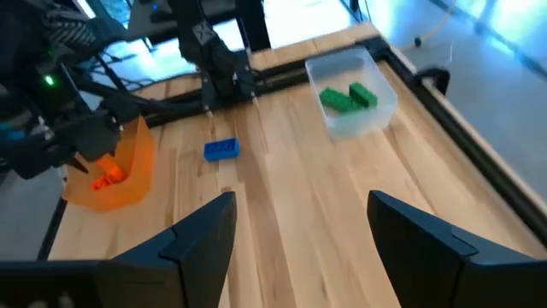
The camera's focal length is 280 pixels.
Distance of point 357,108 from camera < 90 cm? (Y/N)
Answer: Y
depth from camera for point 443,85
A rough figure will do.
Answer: 55 cm
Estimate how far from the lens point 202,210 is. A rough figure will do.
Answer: 9 cm
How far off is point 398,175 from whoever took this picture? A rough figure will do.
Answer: 45 cm
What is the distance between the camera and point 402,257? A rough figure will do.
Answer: 8 cm
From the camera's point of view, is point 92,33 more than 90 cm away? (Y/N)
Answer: Y
